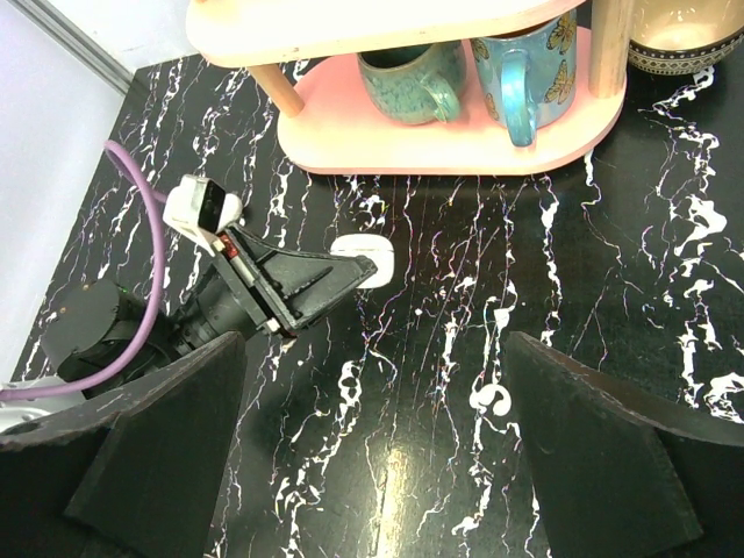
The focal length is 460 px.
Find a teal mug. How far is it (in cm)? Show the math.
Pixel: (414, 84)
Opposite edges: (367, 91), (464, 79)
Apparent size = √((464 − 367)² + (91 − 79)²) = 98 px
Physical size ≈ 9.7 cm
Depth = focal length × physical size / apparent size = 460 × 9.7 / 98 = 45.5 cm
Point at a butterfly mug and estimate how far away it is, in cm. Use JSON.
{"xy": [526, 66], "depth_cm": 34.7}
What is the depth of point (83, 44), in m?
0.762
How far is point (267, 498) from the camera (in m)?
0.439
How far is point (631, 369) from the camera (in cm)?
36.2
